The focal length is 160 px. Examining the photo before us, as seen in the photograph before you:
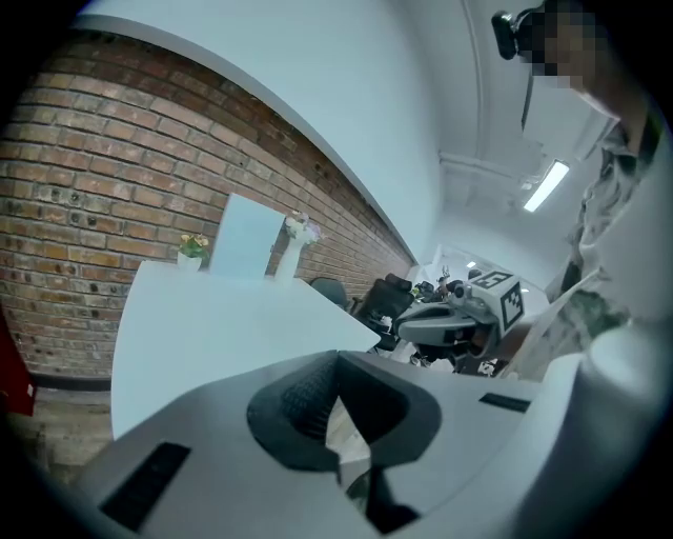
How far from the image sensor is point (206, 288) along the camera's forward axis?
0.442m

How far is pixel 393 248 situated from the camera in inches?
81.75

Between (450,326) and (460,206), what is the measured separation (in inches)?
165.04

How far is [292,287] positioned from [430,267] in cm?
397.9

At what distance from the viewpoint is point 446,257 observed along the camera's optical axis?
421.2cm

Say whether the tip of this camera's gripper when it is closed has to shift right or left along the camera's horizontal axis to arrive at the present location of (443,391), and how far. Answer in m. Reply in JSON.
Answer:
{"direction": "right", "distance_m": 0.035}

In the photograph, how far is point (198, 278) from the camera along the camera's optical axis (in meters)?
0.463

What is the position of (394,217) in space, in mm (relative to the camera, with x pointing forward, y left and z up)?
(1371, -530, 489)

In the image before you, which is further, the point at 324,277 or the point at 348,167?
the point at 324,277

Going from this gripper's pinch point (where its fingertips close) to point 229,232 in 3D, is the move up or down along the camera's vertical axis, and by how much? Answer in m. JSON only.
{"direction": "up", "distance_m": 0.200}

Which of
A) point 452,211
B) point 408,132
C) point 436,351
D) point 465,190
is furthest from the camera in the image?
point 452,211

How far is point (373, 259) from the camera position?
1.734 meters

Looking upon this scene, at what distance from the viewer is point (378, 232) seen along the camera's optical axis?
1.550 m

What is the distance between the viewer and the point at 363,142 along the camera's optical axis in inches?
28.49

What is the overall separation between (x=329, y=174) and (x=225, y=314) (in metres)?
0.865

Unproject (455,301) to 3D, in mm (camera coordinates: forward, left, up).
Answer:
(219, -191, -50)

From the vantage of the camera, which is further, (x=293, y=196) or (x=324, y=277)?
(x=324, y=277)

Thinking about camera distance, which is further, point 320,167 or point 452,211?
point 452,211

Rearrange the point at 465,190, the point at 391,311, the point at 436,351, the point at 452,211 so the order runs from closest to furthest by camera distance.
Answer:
the point at 436,351 < the point at 391,311 < the point at 465,190 < the point at 452,211

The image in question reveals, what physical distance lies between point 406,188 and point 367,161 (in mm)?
723

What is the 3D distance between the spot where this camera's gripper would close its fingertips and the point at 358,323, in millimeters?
652

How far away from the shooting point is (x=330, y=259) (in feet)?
3.847

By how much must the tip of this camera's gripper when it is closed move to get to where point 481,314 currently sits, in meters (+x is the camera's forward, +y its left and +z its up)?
(0.062, -0.192, -0.007)

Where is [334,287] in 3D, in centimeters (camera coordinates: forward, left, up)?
(122.2, 1.8, -13.5)

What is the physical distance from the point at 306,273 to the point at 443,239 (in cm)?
340.3

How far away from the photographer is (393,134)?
872 millimetres

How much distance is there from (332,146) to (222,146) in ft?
1.506
